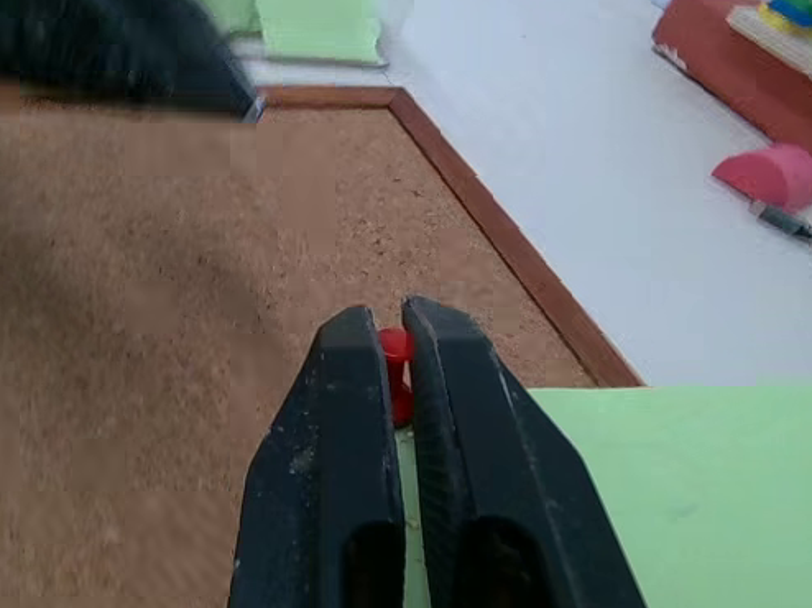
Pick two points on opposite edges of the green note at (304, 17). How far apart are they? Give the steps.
Real size ≈ 6.7 cm
Edges: (260, 15), (378, 22)
Apparent size = √((378 − 260)² + (22 − 15)²) = 118 px
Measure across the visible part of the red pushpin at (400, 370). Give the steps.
Real size ≈ 1.3 cm
Edges: (393, 329), (409, 423)
Apparent size = √((409 − 393)² + (423 − 329)²) = 95 px
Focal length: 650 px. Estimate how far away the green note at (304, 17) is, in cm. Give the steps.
Depth = focal length × real size ÷ apparent size = 650 × 6.7 ÷ 118 = 36.9 cm
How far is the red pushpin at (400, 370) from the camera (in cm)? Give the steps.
Depth = focal length × real size ÷ apparent size = 650 × 1.3 ÷ 95 = 8.9 cm
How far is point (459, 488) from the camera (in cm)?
6.2
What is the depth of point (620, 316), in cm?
26.8
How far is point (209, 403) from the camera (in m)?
0.18
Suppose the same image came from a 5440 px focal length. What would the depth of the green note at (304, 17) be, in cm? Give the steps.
Depth = focal length × real size ÷ apparent size = 5440 × 6.7 ÷ 118 = 308.9 cm
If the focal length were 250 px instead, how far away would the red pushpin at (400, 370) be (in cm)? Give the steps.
Depth = focal length × real size ÷ apparent size = 250 × 1.3 ÷ 95 = 3.4 cm
